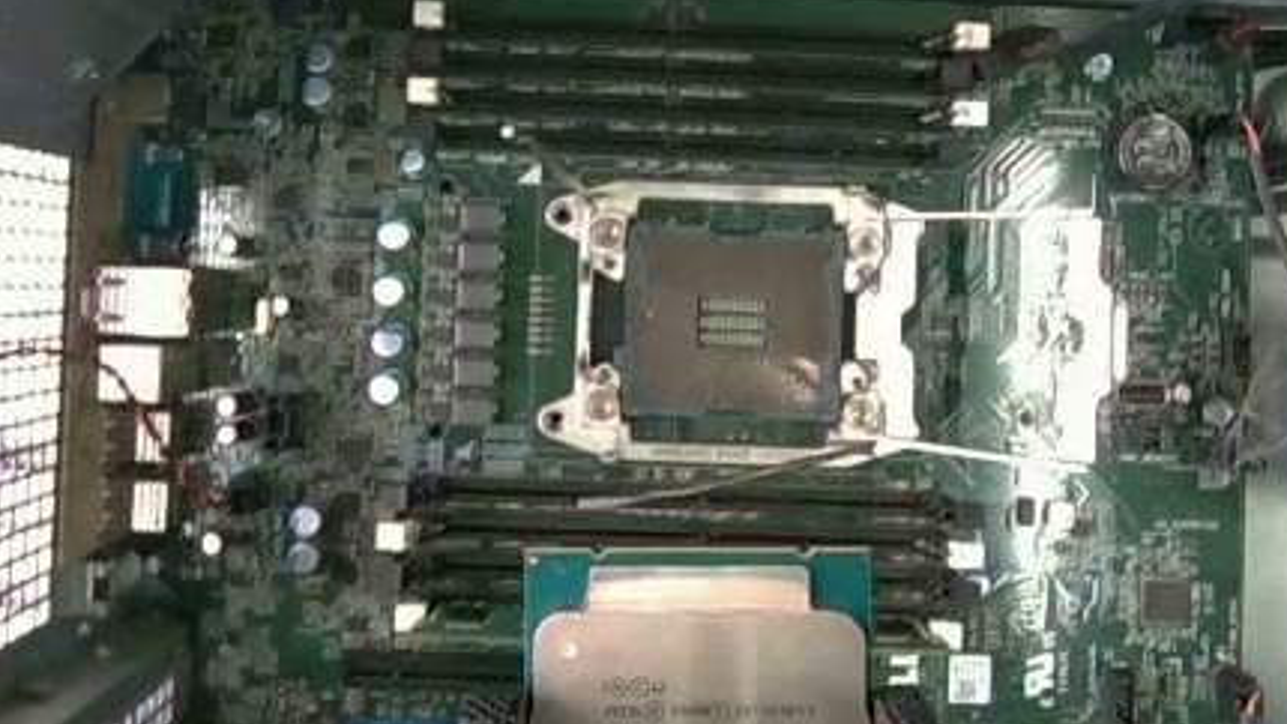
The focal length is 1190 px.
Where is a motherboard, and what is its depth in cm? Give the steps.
Location: (552, 258)
Opposite edges: (171, 411), (1224, 437)
Size in pixels = √((1224 - 171)² + (437 - 411)²) = 1053 px
Actual size ≈ 28.5 cm
Depth = focal length × actual size / size in pixels = 1190 × 28.5 / 1053 = 32.2 cm
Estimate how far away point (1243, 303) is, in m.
0.33
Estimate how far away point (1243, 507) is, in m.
0.32
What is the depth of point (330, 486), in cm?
31.9
